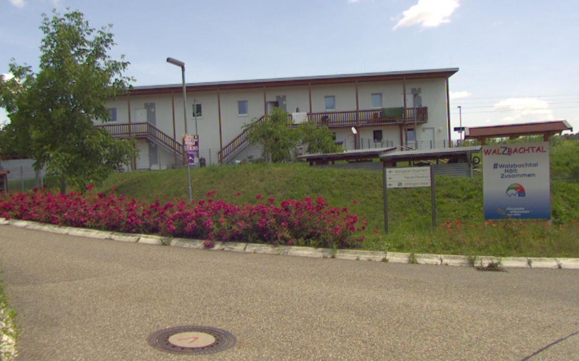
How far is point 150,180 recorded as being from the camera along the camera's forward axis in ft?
61.8

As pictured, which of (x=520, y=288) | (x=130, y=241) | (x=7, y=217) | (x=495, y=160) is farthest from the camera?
(x=7, y=217)

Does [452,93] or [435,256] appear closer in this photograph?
[435,256]

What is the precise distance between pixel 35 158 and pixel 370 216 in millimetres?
14244

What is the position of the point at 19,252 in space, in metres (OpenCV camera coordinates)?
(-5.34, 1.38, 9.51)

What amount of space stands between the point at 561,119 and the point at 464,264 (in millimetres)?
4600

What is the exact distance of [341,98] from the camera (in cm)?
4257

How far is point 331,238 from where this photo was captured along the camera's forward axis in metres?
11.0

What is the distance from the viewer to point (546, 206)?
41.5 feet

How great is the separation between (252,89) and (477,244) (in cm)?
3276

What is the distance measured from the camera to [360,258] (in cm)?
1043

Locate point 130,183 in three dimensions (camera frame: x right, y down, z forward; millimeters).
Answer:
(-6236, 115, 19493)

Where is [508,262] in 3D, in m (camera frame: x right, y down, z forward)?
(4.00, 1.48, 10.20)

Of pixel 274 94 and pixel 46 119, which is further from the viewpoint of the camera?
pixel 274 94

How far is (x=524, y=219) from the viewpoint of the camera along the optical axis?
38.4ft

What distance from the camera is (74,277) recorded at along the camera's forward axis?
288 inches

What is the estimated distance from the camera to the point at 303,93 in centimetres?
4225

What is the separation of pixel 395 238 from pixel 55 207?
9973 millimetres

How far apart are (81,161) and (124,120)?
21.9m

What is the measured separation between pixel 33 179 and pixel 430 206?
2713cm

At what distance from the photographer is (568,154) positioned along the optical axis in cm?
5222

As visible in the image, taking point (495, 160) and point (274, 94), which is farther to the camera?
point (274, 94)

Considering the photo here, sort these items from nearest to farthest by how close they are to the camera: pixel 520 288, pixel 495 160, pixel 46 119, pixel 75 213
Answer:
pixel 520 288 < pixel 495 160 < pixel 75 213 < pixel 46 119
